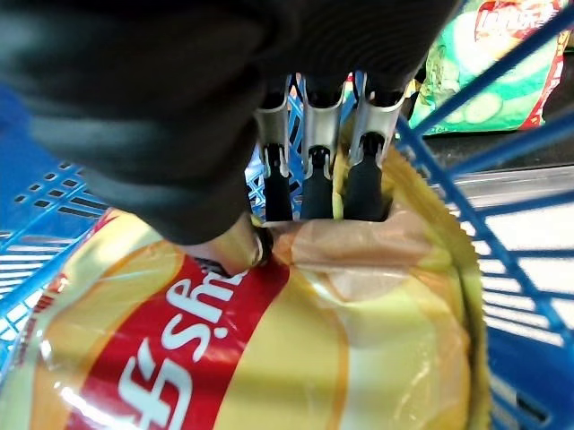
**What is the depth value of the point at (383, 175)? Roughly is fine. Don't use digits.**
five inches

**Distance from camera to the point at (415, 33): does it exceed 4.2 inches? Reply YES or NO.**
NO

**What's the distance from my viewpoint to the point at (139, 261)? Roughly is fine. Don't use digits.**
four inches

